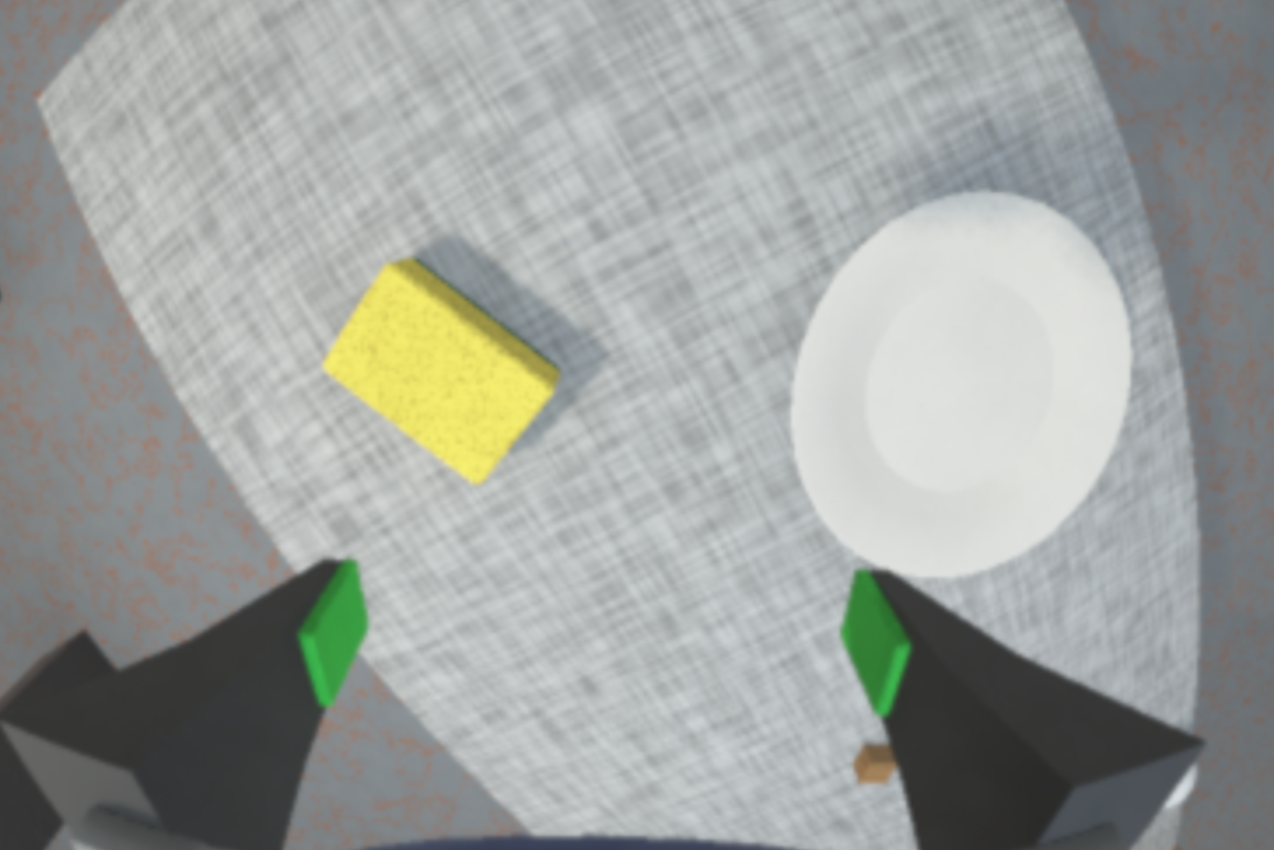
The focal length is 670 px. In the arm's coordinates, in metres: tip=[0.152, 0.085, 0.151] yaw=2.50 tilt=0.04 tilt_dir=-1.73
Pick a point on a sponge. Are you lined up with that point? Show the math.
Sponge: at (442, 369)
Going straight down, the gripper lands at: (619, 330)
Offset right in the picture ≈ -0.080 m
Offset up in the picture ≈ -0.011 m
Picture right, in the arm's axes = (cos(yaw), sin(yaw)) = (cos(2.50), sin(2.50)) = (-0.801, 0.598)
Picture up, in the arm's axes = (-sin(yaw), cos(yaw)) = (-0.598, -0.801)
Move = offset right · picture right + offset up · picture up = -0.080 · (-0.801, 0.598) + (-0.011) · (-0.598, -0.801) = (0.071, -0.039) m
New position = tip + move = (0.152, 0.085) + (0.071, -0.039) = (0.223, 0.046) m
Length of the move = √(0.071² + (-0.039)²) = 0.081 m
Lined up (within 0.02 m)? 0.081 ≥ 0.02, so no
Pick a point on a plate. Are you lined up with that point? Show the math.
Plate: at (960, 386)
Going straight down, the gripper lands at: (619, 330)
Offset right in the picture ≈ 0.186 m
Offset up in the picture ≈ -0.022 m
Picture right, in the arm's axes = (cos(yaw), sin(yaw)) = (cos(2.50), sin(2.50)) = (-0.801, 0.598)
Picture up, in the arm's axes = (-sin(yaw), cos(yaw)) = (-0.598, -0.801)
Move = offset right · picture right + offset up · picture up = 0.186 · (-0.801, 0.598) + (-0.022) · (-0.598, -0.801) = (-0.136, 0.129) m
New position = tip + move = (0.152, 0.085) + (-0.136, 0.129) = (0.016, 0.214) m
Length of the move = √((-0.136)² + 0.129²) = 0.187 m
Lined up (within 0.02 m)? 0.187 ≥ 0.02, so no
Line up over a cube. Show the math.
Cube: at (873, 764)
Going straight down, the gripper lands at: (619, 330)
Offset right in the picture ≈ 0.181 m
Offset up in the picture ≈ -0.286 m
Picture right, in the arm's axes = (cos(yaw), sin(yaw)) = (cos(2.50), sin(2.50)) = (-0.801, 0.598)
Picture up, in the arm's axes = (-sin(yaw), cos(yaw)) = (-0.598, -0.801)
Move = offset right · picture right + offset up · picture up = 0.181 · (-0.801, 0.598) + (-0.286) · (-0.598, -0.801) = (0.026, 0.337) m
New position = tip + move = (0.152, 0.085) + (0.026, 0.337) = (0.178, 0.422) m
Length of the move = √(0.026² + 0.337²) = 0.338 m
Already lined up (within 0.02 m)? 0.338 ≥ 0.02, so no
